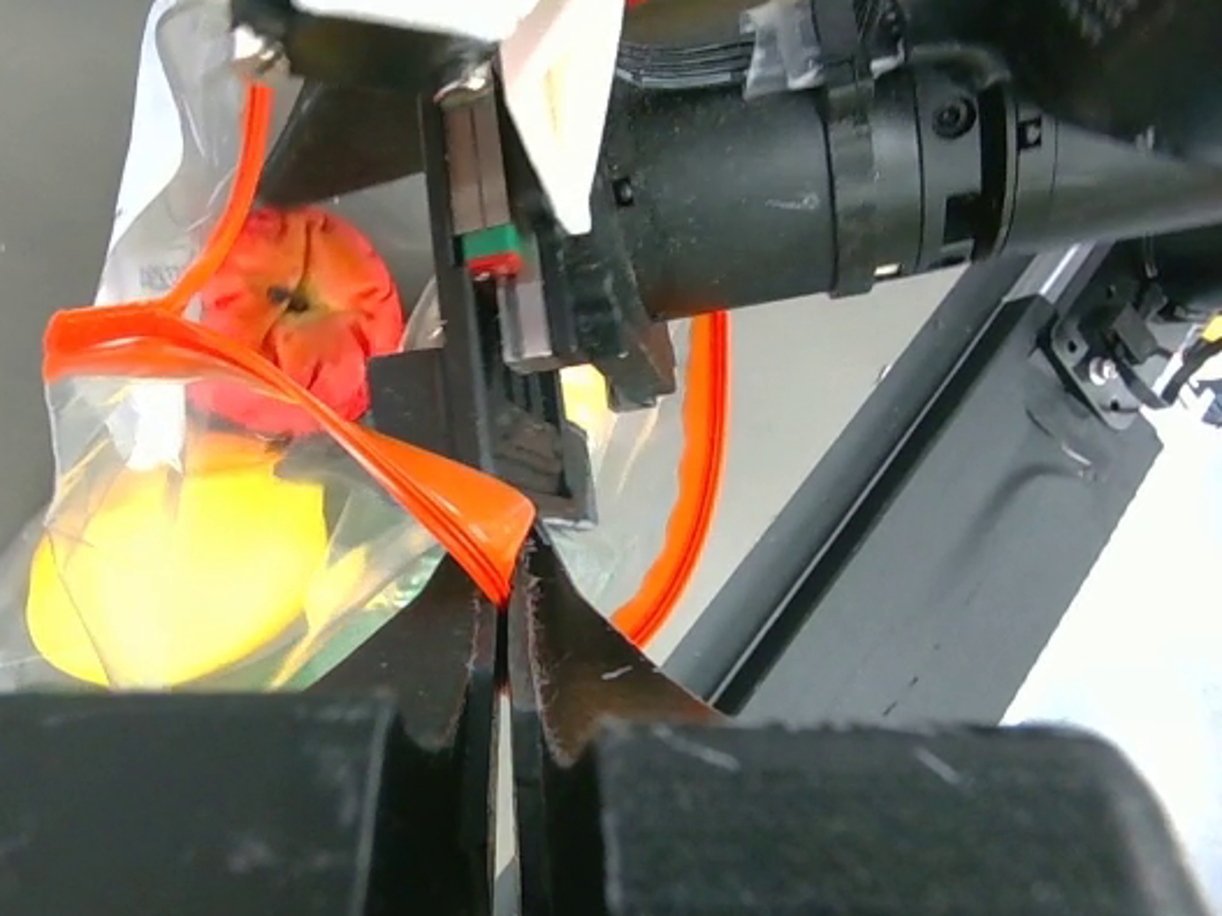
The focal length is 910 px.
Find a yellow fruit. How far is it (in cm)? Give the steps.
Pixel: (165, 583)
Opposite edges: (138, 470), (221, 667)
Size in pixels = sqrt((221 - 138)^2 + (667 - 470)^2) = 214 px
Actual size ≈ 5.9 cm
Distance from the camera = focal length * actual size / size in pixels = 910 * 5.9 / 214 = 25.1 cm
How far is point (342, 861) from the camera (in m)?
0.03
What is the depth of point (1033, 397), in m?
0.44
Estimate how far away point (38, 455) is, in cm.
27.7
